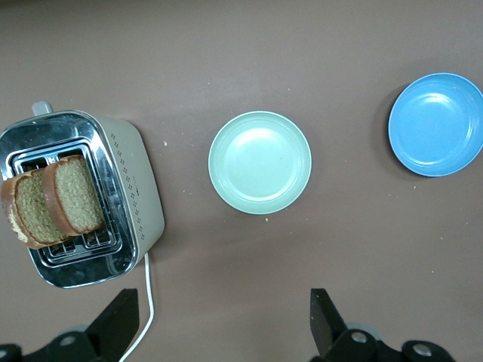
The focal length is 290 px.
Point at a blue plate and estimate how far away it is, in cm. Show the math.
Location: (436, 113)
Opposite edges: (435, 73), (435, 176)
Apparent size = 176 − 73 = 103 px
Real size ≈ 19.7 cm
Depth = focal length × real size ÷ apparent size = 290 × 19.7 ÷ 103 = 55.5 cm
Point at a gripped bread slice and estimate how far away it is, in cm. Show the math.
Location: (69, 191)
Opposite edges: (58, 160), (82, 233)
Apparent size = √((82 − 58)² + (233 − 160)²) = 77 px
Real size ≈ 10.0 cm
Depth = focal length × real size ÷ apparent size = 290 × 10.0 ÷ 77 = 37.7 cm
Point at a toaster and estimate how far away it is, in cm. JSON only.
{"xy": [99, 256], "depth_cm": 41.9}
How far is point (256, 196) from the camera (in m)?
0.588
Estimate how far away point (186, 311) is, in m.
0.623
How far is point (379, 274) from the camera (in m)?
0.622
